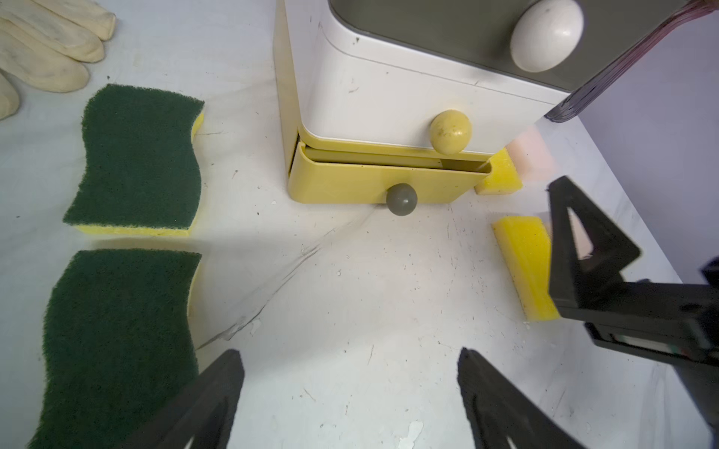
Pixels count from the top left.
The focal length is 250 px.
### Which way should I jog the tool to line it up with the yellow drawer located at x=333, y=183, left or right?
left

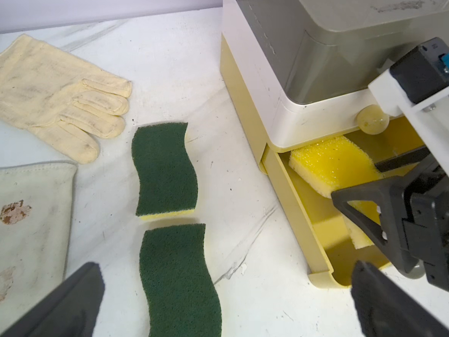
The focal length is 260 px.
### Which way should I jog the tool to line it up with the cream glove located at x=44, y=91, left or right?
left

